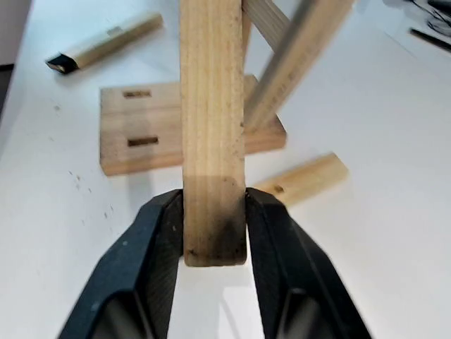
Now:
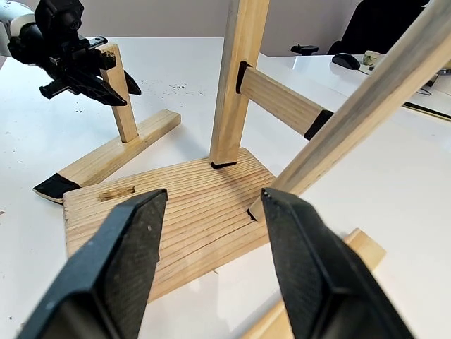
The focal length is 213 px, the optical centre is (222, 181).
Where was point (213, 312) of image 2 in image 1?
hidden
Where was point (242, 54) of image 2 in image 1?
out of view
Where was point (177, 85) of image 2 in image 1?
hidden
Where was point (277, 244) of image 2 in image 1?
on the gripper
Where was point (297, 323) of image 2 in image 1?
on the gripper
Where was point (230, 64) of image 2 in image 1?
out of view
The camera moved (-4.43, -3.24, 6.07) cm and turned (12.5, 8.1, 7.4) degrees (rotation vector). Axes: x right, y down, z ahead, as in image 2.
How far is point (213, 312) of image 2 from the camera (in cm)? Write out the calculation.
In image 1: hidden, so can't triangulate
Depth ≈ 17.2 cm
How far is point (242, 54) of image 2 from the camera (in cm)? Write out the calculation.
In image 1: out of view, so can't triangulate
Depth ≈ 20.9 cm
